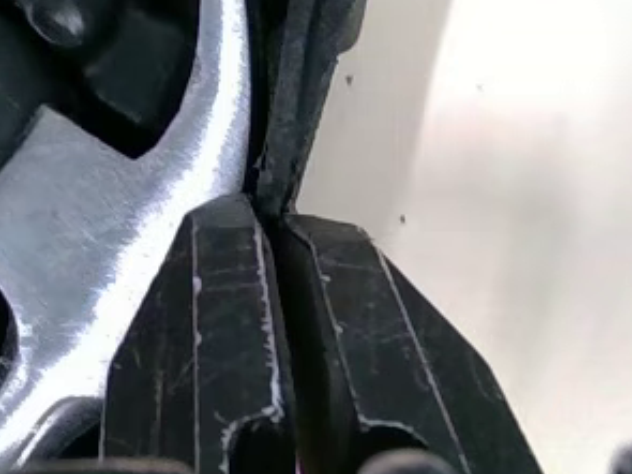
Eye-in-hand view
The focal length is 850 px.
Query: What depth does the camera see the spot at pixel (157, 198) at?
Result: Approx. 11.7 centimeters.
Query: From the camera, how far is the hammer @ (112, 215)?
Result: Approx. 11.6 centimeters.
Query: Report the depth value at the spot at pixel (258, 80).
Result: Approx. 12.8 centimeters.
